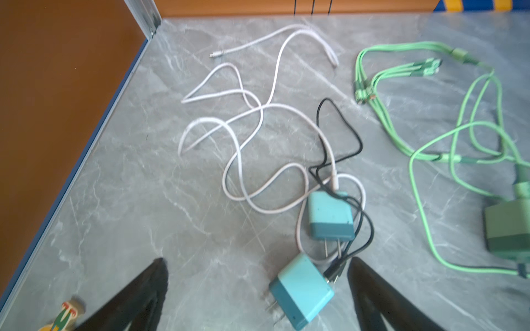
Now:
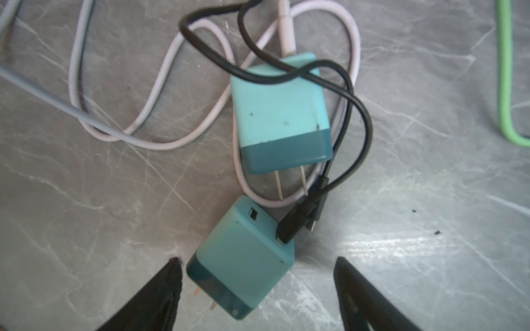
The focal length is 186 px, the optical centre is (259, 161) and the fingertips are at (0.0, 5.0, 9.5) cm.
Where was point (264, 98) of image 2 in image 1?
[324, 203]
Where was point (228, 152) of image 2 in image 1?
[293, 224]
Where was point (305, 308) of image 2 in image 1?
out of view
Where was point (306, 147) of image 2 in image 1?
[342, 230]
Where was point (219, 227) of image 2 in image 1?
[293, 264]
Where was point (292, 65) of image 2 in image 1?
[338, 194]
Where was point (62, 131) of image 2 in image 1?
[206, 186]
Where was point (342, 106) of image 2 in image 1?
[358, 216]
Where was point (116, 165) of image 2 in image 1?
[229, 212]
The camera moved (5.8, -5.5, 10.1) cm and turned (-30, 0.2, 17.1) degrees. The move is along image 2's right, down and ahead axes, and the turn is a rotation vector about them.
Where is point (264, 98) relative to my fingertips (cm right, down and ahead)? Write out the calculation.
In image 1: (324, 203)
Lens distortion: small
Corrected for the turn = (324, 203) rotated by (30, -0.2, -17.1) degrees = (321, 82)
Disparity in x = 321 - 264 = 57 px
Pixels from centre = 321 - 259 = 62 px
Depth = (focal length * move right - pixels from centre * move ahead) / disparity = (186 * 5.8 - 62 * 10.1) / 57 = (1078.8 - 626.2) / 57 = 452.6 / 57 = 7.9 cm
Right of the camera ~ 0.2 cm
Down from the camera ~ -2.5 cm
Offset = (right, down, depth) - fingertips = (0.2, -2.5, 7.9) - (0.0, 5.0, 9.5) = (0.2, -7.5, -1.6) cm
Between the fingers? no
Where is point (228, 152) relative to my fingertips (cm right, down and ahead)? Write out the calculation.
In image 1: (293, 224)
Lens distortion: small
Corrected for the turn = (293, 224) rotated by (30, -0.2, -17.1) degrees = (294, 113)
Disparity in x = 294 - 228 = 66 px
Pixels from centre = 294 - 259 = 35 px
Depth = (focal length * move right - pixels from centre * move ahead) / disparity = (186 * 5.8 - 35 * 10.1) / 66 = (1078.8 - 353.5) / 66 = 725.3 / 66 = 11.0 cm
Right of the camera = (x - centre x) * depth / focal length = (228 - 259) * 11.0 / 186 = -1.8 cm
Down from the camera = (y - centre y) * depth / focal length = (152 - 161) * 11.0 / 186 = -0.5 cm
Offset = (right, down, depth) - fingertips = (-1.8, -0.5, 11.0) - (0.0, 5.0, 9.5) = (-1.8, -5.5, 1.5) cm
Between the fingers? no
